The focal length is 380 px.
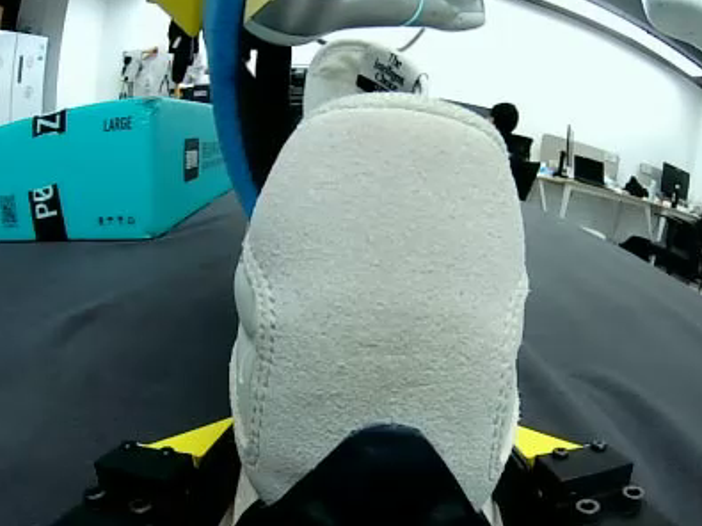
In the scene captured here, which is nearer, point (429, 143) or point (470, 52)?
point (429, 143)

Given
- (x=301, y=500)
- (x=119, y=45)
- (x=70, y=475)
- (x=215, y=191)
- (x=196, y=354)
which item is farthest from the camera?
(x=119, y=45)

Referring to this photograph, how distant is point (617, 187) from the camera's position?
2972 millimetres

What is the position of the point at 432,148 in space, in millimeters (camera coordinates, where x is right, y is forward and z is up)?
(16, 72, 23)

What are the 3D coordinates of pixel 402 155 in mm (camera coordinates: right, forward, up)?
(10, 72, 21)

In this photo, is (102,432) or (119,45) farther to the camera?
(119,45)

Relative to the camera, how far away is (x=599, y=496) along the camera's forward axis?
55 millimetres

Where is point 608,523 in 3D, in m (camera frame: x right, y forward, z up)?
(0.048, 0.045, -0.049)

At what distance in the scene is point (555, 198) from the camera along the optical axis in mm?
3011

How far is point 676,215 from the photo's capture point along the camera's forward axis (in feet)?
8.930

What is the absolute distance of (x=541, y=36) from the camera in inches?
108.98

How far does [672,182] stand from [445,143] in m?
4.588

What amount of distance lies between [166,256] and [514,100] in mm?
3493

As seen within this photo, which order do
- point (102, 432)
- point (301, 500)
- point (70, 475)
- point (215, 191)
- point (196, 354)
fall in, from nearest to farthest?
1. point (301, 500)
2. point (70, 475)
3. point (102, 432)
4. point (196, 354)
5. point (215, 191)

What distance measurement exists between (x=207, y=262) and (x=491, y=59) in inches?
135.83

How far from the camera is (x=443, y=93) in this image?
9.828 feet

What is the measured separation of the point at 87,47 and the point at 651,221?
19.375 ft

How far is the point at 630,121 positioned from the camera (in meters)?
3.000

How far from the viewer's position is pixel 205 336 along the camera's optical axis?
0.206 m

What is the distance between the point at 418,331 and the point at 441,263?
14 millimetres

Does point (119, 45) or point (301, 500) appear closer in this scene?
point (301, 500)

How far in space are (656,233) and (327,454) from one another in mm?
4364

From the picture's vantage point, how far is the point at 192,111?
0.437 metres
